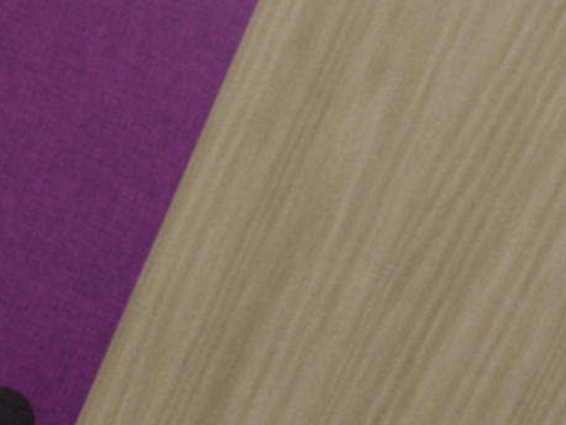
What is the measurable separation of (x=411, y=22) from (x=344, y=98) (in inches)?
0.75

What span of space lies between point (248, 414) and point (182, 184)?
1.89 inches

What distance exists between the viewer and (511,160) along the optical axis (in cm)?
13.6

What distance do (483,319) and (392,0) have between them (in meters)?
0.064

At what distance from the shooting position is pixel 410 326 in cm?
13.9

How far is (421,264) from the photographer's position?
0.453 feet

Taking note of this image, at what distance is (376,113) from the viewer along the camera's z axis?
5.41 inches

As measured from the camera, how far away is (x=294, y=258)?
14.0 centimetres

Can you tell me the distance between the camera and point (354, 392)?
0.459 feet

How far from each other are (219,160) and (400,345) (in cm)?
5.1

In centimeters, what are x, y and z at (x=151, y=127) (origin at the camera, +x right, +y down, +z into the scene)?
(-16.3, -10.5, 88.3)

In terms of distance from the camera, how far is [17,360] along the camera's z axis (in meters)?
0.905

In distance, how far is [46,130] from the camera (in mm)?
890

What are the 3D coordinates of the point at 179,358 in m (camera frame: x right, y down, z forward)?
(-0.021, 0.029, 0.142)

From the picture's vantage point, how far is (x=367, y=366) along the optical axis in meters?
0.140

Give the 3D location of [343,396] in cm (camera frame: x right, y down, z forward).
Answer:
(1.2, 3.6, 14.0)
